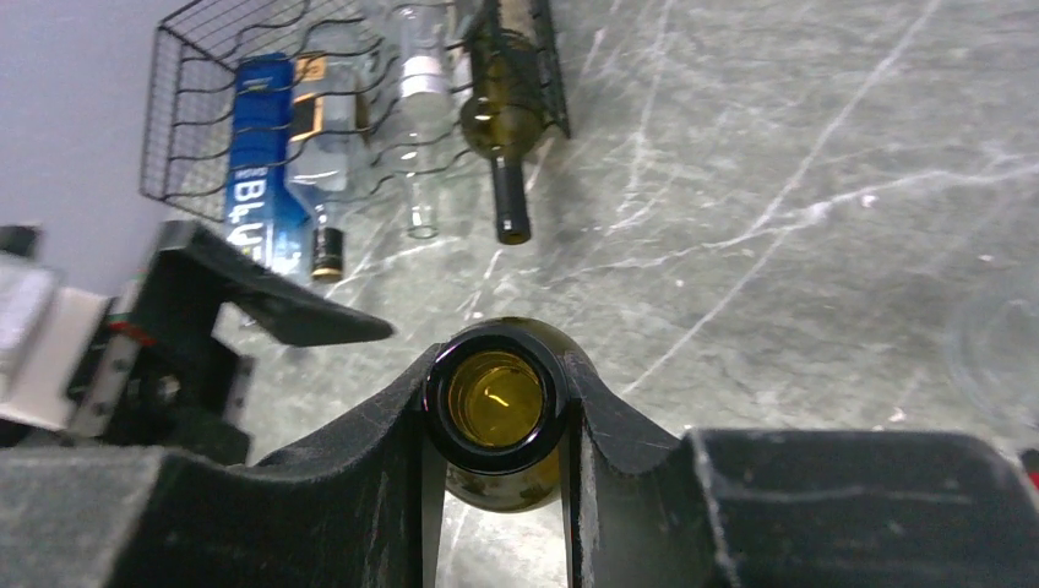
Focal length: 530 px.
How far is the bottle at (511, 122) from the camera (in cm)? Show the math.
Actual size ≈ 7.1 cm
Endpoints: (461, 122), (544, 122)
Size in pixels = 544 − 461 = 83 px
Distance = focal length × actual size ÷ size in pixels = 530 × 7.1 ÷ 83 = 45.3 cm
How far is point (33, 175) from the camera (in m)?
0.60
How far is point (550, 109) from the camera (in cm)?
45.6
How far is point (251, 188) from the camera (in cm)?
53.2
